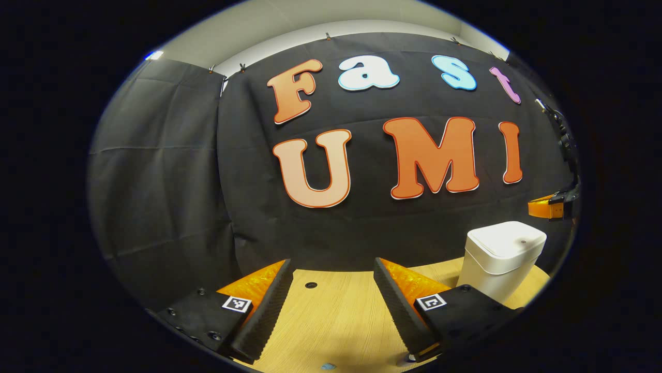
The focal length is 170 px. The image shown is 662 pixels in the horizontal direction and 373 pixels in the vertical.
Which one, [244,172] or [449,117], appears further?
[244,172]

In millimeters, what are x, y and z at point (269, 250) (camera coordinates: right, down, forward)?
(-263, 297, 630)

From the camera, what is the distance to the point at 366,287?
1.685 ft

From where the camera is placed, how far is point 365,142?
53.3 cm

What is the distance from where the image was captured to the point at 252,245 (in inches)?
24.70

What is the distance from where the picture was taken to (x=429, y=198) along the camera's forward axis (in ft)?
1.69

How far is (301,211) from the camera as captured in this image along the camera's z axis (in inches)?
24.24

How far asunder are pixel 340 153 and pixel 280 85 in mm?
454

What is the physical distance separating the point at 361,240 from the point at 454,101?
741mm

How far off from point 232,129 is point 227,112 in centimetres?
12.2

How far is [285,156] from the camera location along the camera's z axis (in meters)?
0.59

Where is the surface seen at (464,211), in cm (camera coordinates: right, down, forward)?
(52.4, 9.7, 48.6)

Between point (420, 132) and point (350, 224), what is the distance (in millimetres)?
447

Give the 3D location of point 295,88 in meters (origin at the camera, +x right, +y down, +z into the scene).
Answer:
(-0.148, -0.475, 0.562)

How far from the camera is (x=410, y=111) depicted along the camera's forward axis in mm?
478

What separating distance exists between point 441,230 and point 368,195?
34.1 centimetres

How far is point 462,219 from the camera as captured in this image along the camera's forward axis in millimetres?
493

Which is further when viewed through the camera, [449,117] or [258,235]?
[258,235]

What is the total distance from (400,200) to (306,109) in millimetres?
517

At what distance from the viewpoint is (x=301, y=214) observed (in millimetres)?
617
